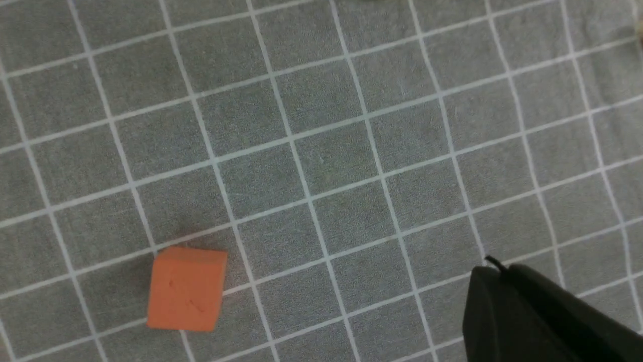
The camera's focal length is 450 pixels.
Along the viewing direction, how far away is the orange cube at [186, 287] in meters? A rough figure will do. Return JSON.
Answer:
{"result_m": 0.24}
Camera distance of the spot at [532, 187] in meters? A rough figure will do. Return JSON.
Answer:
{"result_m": 0.30}
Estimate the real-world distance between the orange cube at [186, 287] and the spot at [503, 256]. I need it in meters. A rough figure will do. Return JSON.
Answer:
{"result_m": 0.20}
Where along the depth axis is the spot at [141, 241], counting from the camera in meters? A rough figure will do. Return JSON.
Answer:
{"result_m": 0.27}
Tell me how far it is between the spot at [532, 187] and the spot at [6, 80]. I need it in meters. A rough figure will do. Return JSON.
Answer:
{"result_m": 0.33}
